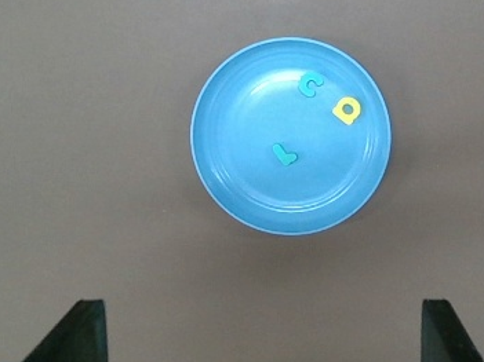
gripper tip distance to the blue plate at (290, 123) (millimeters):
384
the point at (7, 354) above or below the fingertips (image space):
below
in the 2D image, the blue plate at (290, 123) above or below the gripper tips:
above
